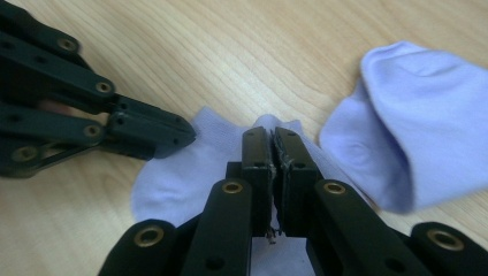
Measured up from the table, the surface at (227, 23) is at 0 cm.
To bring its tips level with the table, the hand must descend 3 cm.
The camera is 14 cm above the table.
